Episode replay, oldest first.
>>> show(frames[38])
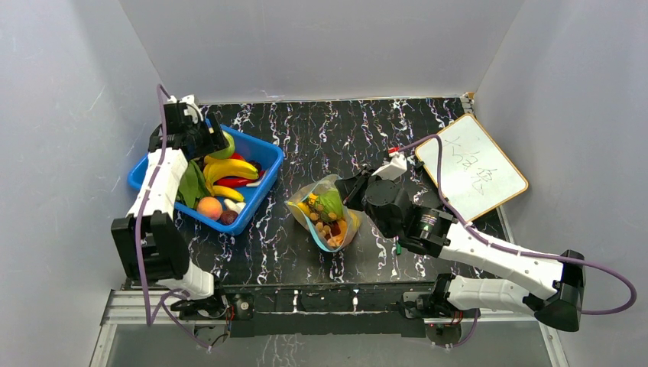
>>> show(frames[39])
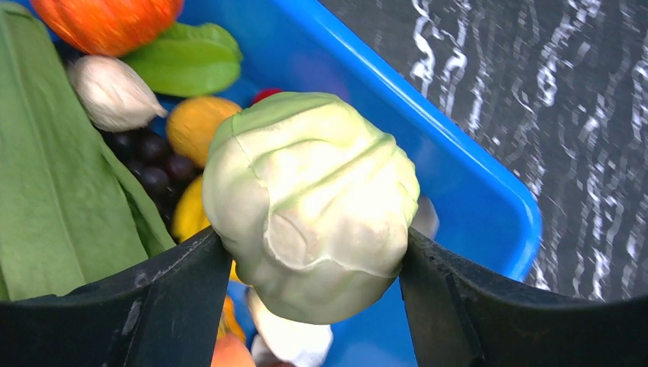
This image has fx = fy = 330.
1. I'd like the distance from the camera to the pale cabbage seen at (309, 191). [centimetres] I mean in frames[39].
about 10.0 cm
